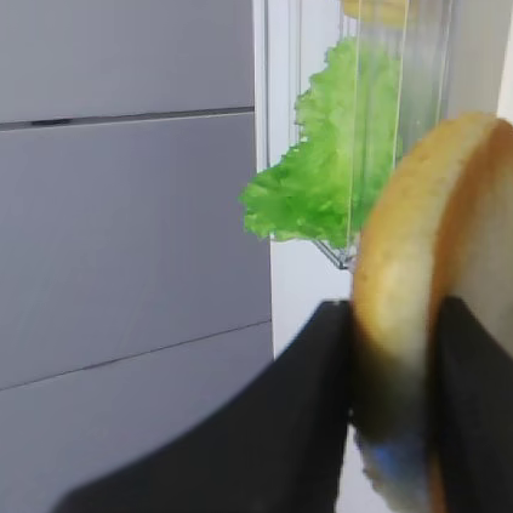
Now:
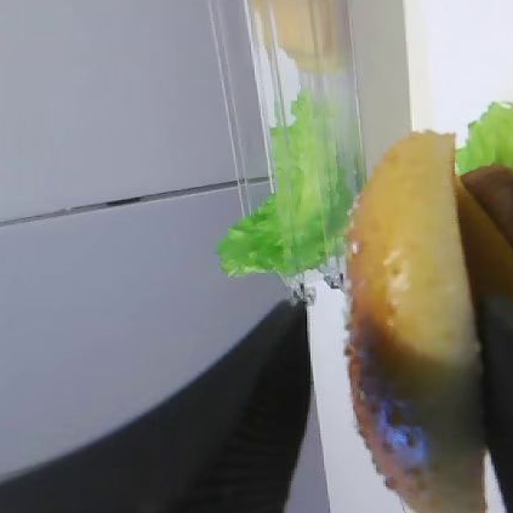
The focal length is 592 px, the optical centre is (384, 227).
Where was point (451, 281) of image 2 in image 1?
moved
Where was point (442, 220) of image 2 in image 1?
moved
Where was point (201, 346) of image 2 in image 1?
[132, 285]
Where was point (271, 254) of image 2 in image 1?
[312, 219]
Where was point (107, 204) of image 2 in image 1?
[31, 123]
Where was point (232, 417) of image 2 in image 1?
on the gripper
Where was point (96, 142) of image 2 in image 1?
[25, 51]
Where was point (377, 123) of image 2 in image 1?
[461, 91]
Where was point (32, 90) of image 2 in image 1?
out of view
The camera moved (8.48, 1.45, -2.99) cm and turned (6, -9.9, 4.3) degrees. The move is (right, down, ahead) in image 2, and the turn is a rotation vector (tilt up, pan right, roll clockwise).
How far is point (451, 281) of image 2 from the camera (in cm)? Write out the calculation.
In image 1: it moved, so can't triangulate
Estimated depth ≈ 11.5 cm
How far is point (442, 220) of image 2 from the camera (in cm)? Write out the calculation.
In image 1: it moved, so can't triangulate
Estimated depth ≈ 12.1 cm
